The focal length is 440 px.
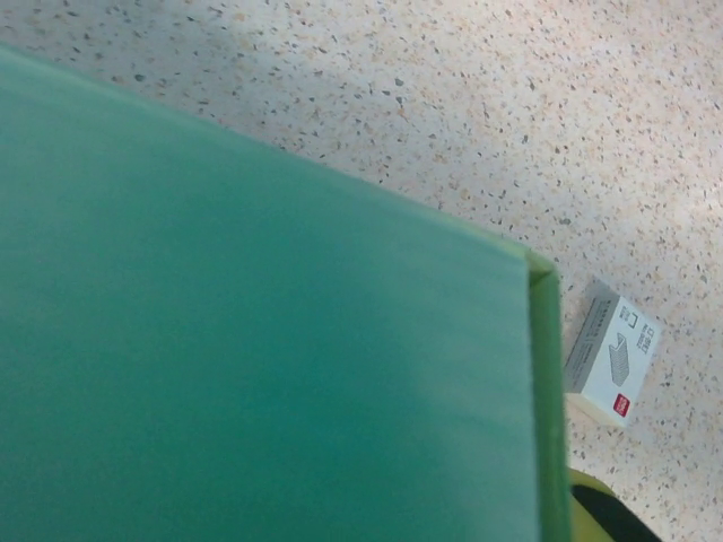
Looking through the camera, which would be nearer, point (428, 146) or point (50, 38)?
point (50, 38)

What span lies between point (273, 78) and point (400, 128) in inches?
2.34

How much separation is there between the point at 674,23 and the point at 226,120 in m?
0.292

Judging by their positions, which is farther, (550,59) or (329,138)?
(550,59)

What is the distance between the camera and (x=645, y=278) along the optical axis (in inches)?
9.39

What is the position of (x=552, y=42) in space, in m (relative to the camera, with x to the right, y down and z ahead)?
(0.105, -0.129, 0.243)

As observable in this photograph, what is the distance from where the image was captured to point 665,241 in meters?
0.248

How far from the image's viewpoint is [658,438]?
8.84 inches

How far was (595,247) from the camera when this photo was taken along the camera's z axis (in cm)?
23.0

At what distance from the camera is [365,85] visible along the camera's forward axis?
0.200m

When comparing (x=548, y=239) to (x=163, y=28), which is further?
(x=548, y=239)

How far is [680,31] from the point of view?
0.281 m

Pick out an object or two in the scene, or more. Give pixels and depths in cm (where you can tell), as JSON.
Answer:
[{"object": "raised green panel", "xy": [261, 351]}, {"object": "small white printed carton", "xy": [610, 356], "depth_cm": 20.2}]

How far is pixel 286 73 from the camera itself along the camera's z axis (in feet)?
0.619

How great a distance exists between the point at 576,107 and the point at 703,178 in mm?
99

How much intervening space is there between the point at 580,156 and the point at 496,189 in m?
0.060

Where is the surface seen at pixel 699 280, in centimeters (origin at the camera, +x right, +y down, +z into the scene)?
(19.4, 0.3, 25.2)

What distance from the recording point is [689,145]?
0.267 metres
